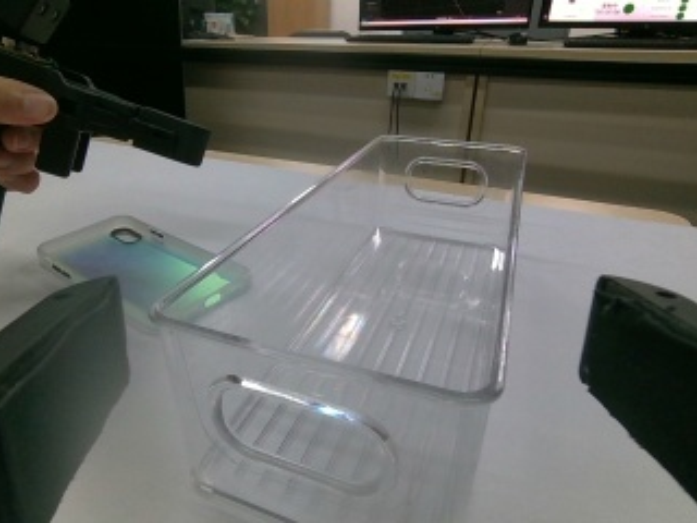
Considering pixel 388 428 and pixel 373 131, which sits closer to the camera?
pixel 388 428

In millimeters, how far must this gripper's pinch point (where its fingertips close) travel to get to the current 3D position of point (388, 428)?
38

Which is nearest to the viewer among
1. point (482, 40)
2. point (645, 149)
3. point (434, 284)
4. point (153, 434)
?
point (153, 434)

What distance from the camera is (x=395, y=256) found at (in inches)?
13.11

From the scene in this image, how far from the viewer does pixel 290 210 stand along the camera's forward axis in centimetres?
20.9

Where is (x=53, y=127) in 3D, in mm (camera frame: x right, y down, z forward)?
(-154, -70, 234)

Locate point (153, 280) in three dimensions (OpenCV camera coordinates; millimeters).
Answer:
(-125, 12, 295)

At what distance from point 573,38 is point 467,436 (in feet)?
5.591

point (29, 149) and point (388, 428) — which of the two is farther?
point (29, 149)

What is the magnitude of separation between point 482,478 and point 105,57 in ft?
4.230

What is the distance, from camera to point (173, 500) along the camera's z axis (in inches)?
6.42

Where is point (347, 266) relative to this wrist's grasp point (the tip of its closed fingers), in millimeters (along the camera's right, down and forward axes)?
(-1, -3, 204)

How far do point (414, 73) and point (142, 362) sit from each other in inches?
54.58

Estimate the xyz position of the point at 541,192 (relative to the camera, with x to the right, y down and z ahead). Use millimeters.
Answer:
(590, -212, 1508)

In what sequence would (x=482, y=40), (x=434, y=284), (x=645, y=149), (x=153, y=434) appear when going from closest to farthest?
1. (x=153, y=434)
2. (x=434, y=284)
3. (x=645, y=149)
4. (x=482, y=40)

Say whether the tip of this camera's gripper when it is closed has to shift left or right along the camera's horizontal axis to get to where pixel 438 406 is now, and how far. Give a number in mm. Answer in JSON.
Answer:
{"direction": "right", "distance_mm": 21}

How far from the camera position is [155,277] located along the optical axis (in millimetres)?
296

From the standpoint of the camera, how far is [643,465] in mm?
186

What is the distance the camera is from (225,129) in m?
1.722

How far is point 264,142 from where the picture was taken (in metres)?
1.696

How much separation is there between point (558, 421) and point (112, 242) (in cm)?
30.5

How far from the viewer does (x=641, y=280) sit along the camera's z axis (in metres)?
0.318

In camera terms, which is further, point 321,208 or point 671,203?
point 671,203

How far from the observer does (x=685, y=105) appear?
1298 millimetres

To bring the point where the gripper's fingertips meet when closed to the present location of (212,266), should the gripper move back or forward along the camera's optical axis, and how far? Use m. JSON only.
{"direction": "forward", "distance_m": 0.046}

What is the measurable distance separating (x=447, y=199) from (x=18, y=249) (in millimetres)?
314

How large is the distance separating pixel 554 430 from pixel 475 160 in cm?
18.9
